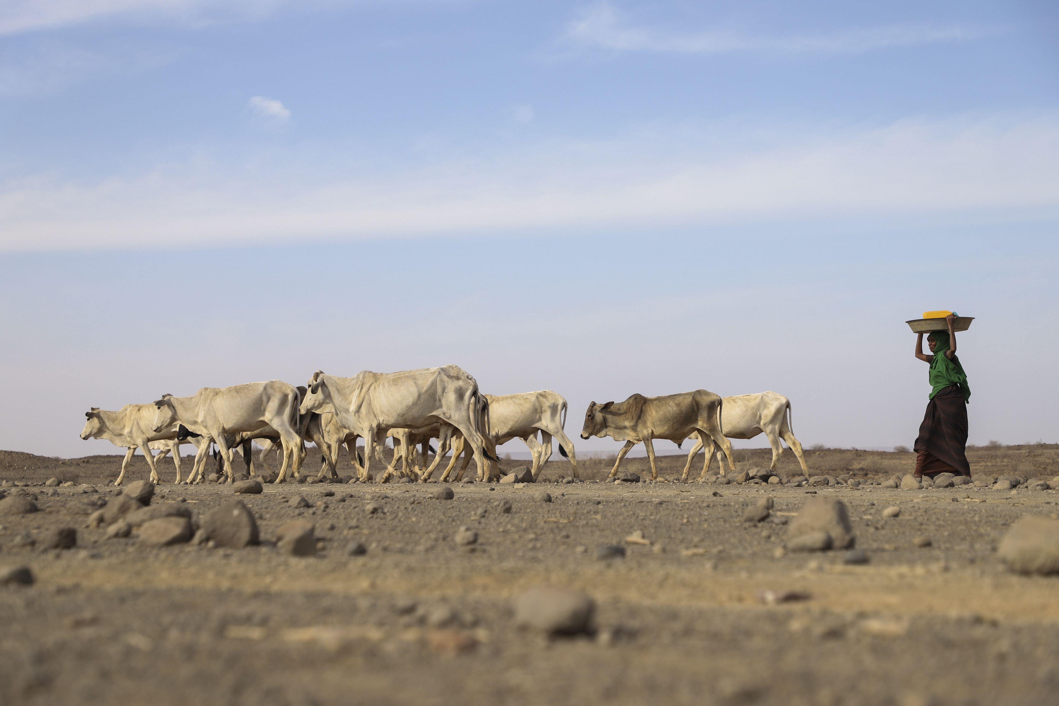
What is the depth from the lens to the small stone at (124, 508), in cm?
832.8
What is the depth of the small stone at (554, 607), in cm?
381.8
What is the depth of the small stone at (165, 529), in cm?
697.3
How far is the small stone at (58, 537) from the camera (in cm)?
691.8
